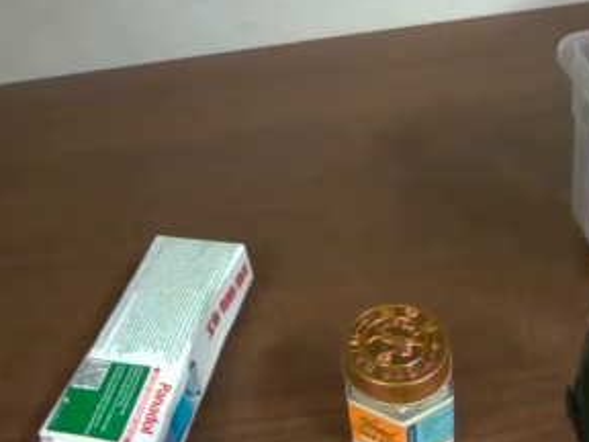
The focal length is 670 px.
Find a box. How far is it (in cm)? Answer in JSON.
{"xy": [115, 430], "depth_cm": 25.9}
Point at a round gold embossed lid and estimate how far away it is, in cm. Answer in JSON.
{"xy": [395, 346], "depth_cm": 24.3}
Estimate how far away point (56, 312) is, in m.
0.365
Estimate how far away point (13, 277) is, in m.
0.396
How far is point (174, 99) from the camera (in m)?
0.567
